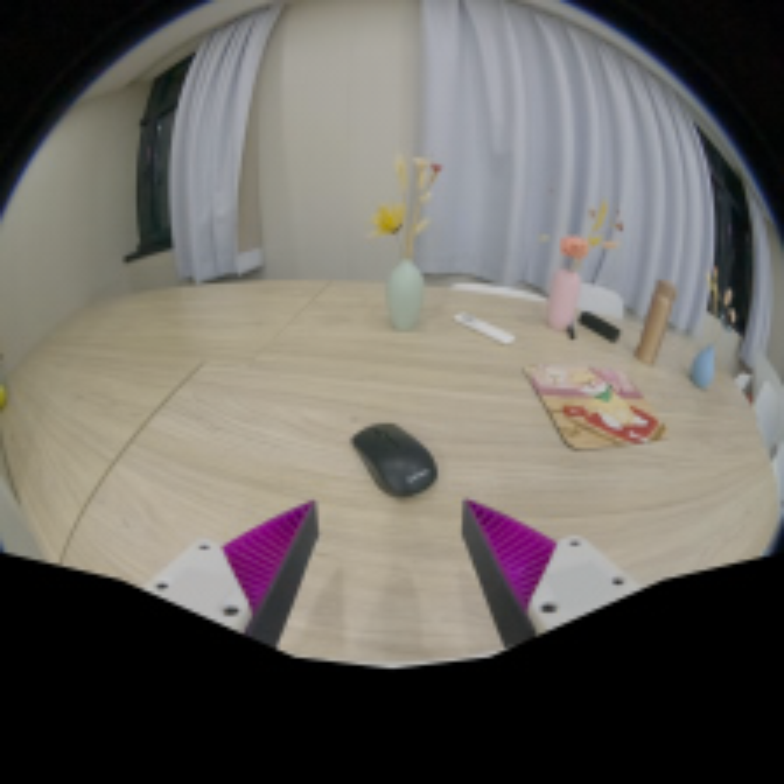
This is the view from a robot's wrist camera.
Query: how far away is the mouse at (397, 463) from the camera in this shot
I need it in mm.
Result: 289 millimetres
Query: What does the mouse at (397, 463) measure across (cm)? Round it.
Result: 5 centimetres
